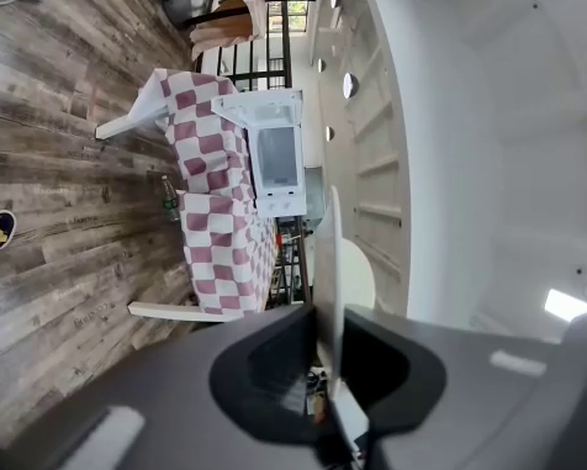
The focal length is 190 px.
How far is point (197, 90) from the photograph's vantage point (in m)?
0.55

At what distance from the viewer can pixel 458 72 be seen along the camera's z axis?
127.0 centimetres

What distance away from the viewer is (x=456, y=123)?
57.61 inches

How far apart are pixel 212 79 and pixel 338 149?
5.51m

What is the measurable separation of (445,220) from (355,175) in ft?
14.35

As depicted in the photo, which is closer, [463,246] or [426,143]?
[426,143]

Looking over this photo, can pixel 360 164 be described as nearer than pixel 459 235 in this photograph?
No

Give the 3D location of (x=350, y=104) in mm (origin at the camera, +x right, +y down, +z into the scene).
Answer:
(1648, -3895, 4555)

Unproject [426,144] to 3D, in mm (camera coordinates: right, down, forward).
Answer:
(1422, -953, 1558)

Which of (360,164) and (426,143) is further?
(360,164)

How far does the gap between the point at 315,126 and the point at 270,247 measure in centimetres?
509.8

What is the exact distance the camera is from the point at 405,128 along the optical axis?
60.34 inches

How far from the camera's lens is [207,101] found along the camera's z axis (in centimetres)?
55.8

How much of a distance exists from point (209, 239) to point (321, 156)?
18.364ft

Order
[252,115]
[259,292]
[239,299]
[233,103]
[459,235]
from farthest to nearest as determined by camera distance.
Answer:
1. [459,235]
2. [259,292]
3. [239,299]
4. [252,115]
5. [233,103]

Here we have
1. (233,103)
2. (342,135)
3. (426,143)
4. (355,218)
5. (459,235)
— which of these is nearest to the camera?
(233,103)

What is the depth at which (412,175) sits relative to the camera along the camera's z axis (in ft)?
5.41

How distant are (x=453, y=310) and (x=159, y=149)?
3.83 meters

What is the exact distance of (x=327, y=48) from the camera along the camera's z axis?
12.171ft

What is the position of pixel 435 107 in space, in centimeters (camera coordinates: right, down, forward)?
(159.4, -141.6, 144.2)

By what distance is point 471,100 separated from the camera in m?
1.35

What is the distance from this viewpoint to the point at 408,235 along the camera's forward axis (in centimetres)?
186.3

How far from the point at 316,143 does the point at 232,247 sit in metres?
5.53
